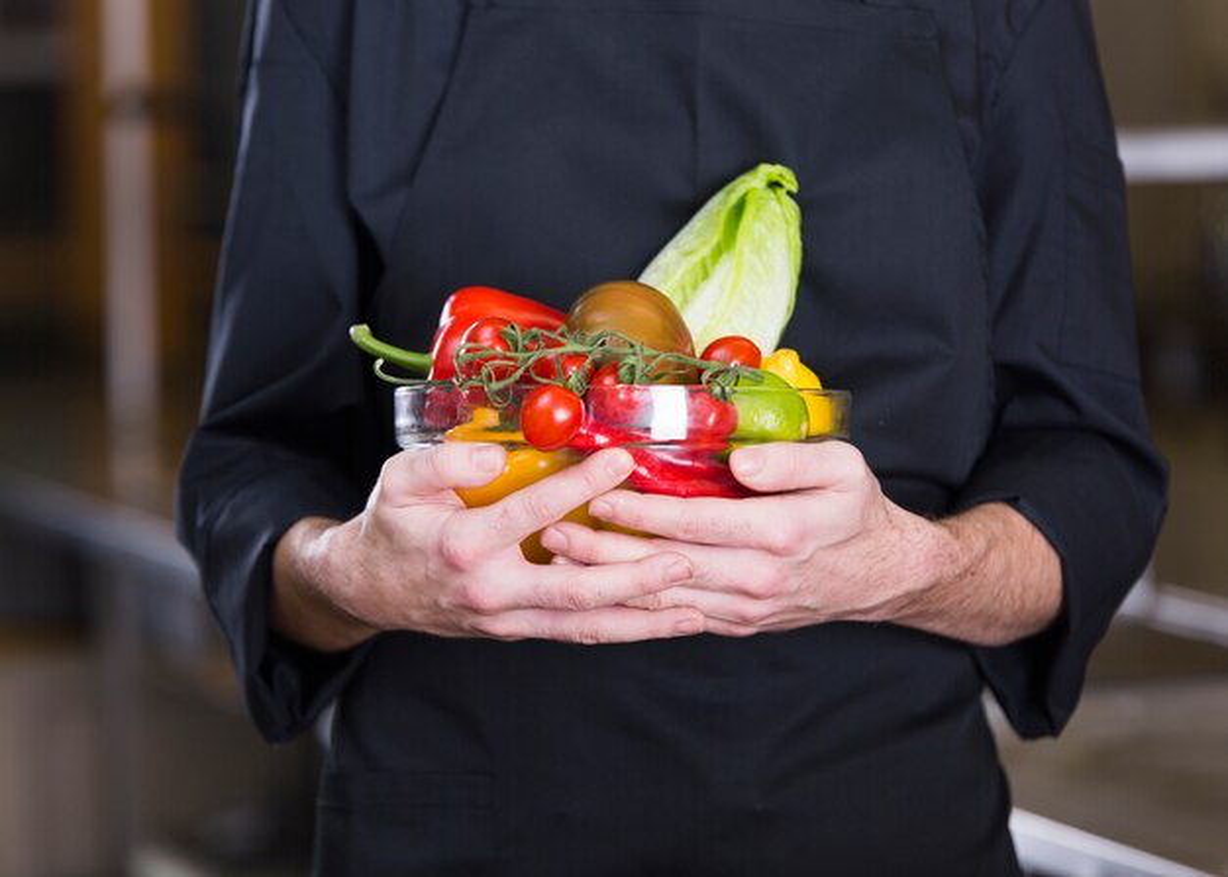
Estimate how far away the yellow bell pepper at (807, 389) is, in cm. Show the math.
Opposite edges: (775, 350), (831, 432)
Actual size ~ 5.3 cm
Size in pixels = sqrt((831 - 775)**2 + (432 - 350)**2) = 99 px
Focal length ~ 3030 px
Distance = focal length * actual size / size in pixels = 3030 * 5.3 / 99 = 162.2 cm
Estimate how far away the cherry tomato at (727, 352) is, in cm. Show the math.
Opposite edges: (702, 351), (762, 362)
Actual size ~ 3.2 cm
Size in pixels = sqrt((762 - 702)**2 + (362 - 351)**2) = 61 px
Distance = focal length * actual size / size in pixels = 3030 * 3.2 / 61 = 159.0 cm
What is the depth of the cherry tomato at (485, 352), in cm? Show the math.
Opposite edges: (485, 317), (485, 379)
Actual size ~ 3.2 cm
Size in pixels = 379 - 317 = 62 px
Distance = focal length * actual size / size in pixels = 3030 * 3.2 / 62 = 156.4 cm
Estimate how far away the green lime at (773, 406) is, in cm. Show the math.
Opposite edges: (729, 400), (804, 400)
Actual size ~ 3.8 cm
Size in pixels = 804 - 729 = 75 px
Distance = focal length * actual size / size in pixels = 3030 * 3.8 / 75 = 153.5 cm
